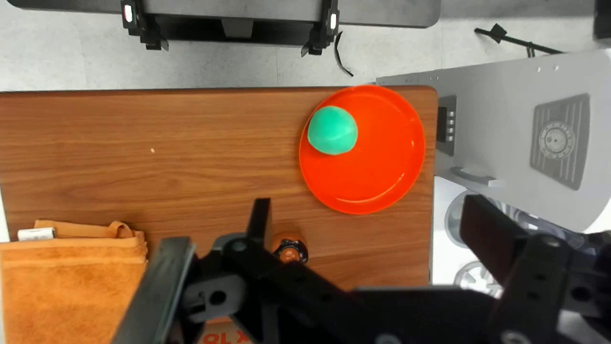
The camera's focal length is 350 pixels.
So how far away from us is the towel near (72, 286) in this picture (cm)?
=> 46.3cm
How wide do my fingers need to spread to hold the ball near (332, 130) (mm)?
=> 65mm
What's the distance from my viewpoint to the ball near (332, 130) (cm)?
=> 44.4cm
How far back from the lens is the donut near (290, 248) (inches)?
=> 20.1in
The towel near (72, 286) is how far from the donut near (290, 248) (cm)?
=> 29.3cm
